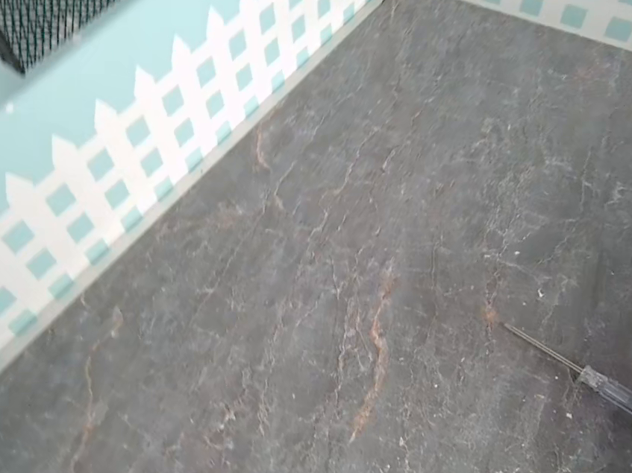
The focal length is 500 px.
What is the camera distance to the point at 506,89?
707mm

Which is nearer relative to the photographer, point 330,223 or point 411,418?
point 411,418

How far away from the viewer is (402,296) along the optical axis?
0.55 metres

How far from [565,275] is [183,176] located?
467 mm

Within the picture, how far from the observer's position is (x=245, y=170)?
0.66 m

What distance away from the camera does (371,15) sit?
0.82 meters

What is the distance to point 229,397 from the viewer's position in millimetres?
492

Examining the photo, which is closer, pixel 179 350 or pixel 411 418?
pixel 411 418

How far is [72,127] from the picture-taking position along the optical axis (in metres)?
0.51

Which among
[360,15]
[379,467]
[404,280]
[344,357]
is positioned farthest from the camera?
[360,15]

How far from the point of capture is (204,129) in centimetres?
67.8

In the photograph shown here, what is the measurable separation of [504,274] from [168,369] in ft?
1.19

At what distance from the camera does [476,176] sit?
2.065ft

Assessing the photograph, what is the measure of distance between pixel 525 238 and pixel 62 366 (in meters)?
0.52

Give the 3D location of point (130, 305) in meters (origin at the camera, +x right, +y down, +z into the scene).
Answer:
(-0.217, 0.075, 0.551)

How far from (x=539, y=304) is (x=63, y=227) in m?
0.52

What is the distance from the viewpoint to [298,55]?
0.78m

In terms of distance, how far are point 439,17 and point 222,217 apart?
0.45 metres

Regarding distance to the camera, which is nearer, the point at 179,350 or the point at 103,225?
the point at 179,350

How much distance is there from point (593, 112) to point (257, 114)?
0.42 metres

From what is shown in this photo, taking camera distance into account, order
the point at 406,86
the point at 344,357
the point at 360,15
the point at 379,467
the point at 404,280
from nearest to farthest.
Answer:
the point at 379,467 < the point at 344,357 < the point at 404,280 < the point at 406,86 < the point at 360,15

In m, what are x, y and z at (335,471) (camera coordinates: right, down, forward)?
(0.014, 0.197, 0.455)

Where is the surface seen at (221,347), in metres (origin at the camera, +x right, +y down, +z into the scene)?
(-0.103, 0.110, 0.522)
